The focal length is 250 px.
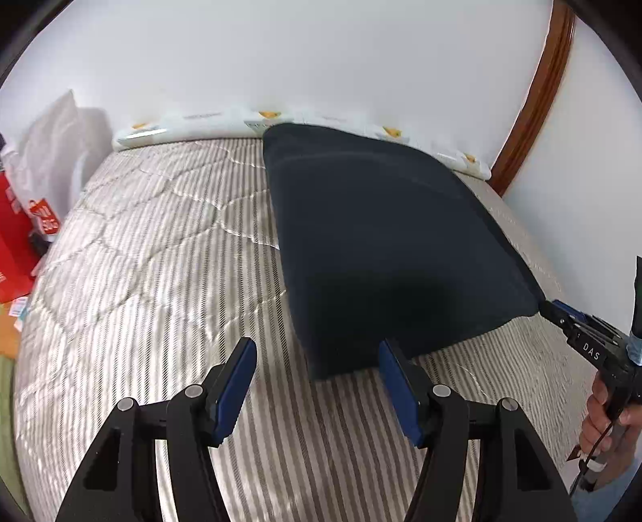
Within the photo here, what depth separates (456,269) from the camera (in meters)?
0.161

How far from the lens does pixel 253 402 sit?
6.01 inches

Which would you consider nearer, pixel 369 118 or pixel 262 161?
pixel 262 161

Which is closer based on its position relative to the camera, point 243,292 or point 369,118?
point 243,292

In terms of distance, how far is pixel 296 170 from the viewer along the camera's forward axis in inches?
9.11

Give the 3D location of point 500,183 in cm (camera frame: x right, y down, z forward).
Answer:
(57.5, -25.9, 60.7)

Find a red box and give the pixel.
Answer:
[15,249]

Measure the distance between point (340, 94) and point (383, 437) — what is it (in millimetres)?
540

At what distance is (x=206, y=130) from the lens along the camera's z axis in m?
0.371

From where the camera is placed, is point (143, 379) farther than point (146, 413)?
Yes

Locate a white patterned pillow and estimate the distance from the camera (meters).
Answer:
(192, 124), 0.366 meters

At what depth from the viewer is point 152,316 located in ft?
0.576

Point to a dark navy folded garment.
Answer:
(386, 241)

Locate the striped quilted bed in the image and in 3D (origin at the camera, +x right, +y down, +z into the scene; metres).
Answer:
[152, 281], at (-0.161, 0.017, 0.195)

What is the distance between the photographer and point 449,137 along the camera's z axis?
0.514 meters

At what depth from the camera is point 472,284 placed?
15.7 centimetres

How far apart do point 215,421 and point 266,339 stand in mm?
129

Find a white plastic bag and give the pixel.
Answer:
(55,152)

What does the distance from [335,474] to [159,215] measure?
12.45 inches

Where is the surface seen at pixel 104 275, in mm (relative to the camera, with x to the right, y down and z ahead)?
(-227, 11, 184)

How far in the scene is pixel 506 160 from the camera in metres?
0.555

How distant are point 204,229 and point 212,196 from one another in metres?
0.061
